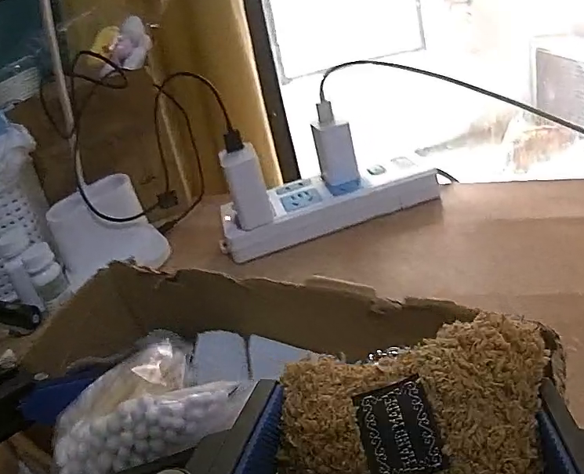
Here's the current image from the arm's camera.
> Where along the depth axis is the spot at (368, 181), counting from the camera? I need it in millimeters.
408 millimetres
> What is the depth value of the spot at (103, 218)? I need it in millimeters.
429 millimetres
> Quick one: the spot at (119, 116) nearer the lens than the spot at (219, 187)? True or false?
true
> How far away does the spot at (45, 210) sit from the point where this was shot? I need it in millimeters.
478 millimetres
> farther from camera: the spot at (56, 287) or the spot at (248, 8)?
the spot at (248, 8)
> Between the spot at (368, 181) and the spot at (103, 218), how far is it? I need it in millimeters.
245 millimetres
